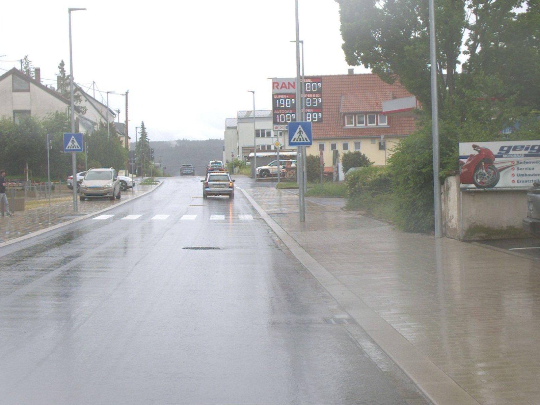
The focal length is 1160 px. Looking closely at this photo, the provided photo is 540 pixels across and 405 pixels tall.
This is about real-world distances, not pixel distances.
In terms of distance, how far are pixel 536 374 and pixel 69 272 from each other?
126ft

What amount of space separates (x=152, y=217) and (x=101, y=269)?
9.41 feet

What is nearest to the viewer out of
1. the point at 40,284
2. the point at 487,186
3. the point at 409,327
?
the point at 409,327

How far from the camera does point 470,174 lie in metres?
24.0

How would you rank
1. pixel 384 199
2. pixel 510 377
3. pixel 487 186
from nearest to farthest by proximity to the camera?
1. pixel 510 377
2. pixel 487 186
3. pixel 384 199

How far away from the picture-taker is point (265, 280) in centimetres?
3583

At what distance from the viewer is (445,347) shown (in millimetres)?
10230

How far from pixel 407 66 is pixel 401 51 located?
0.60 m

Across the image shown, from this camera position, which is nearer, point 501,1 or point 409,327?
point 409,327

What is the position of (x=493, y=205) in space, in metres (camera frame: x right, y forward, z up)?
(4.64, 24.05, -0.07)

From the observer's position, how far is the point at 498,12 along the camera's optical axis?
39.7 metres

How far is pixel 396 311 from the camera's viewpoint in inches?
520

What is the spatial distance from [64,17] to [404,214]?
66.0 ft

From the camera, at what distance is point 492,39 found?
125 ft

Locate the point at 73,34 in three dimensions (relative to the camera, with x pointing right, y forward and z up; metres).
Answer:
(-7.69, 45.21, 6.54)

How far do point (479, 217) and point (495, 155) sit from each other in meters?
1.31

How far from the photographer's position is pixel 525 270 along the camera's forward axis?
24.0 m

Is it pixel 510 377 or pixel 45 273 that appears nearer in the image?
pixel 510 377

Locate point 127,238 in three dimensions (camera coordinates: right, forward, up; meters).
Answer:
(-5.66, 45.84, -1.44)

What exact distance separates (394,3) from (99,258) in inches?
636

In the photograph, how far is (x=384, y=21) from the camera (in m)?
36.6

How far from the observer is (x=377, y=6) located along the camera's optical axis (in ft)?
121

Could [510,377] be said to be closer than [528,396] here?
No
